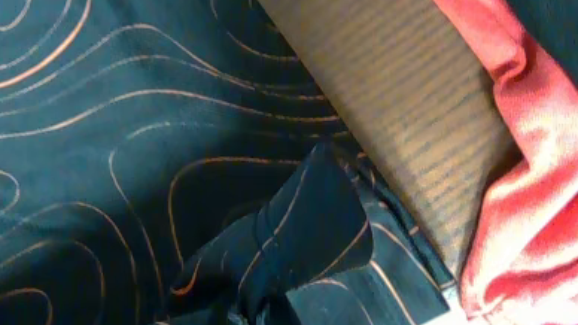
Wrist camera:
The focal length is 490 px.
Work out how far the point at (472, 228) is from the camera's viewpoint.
Approx. 18.1 cm.
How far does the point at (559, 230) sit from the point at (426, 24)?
Approx. 8.3 cm.
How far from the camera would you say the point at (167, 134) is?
Approx. 18.8 cm.
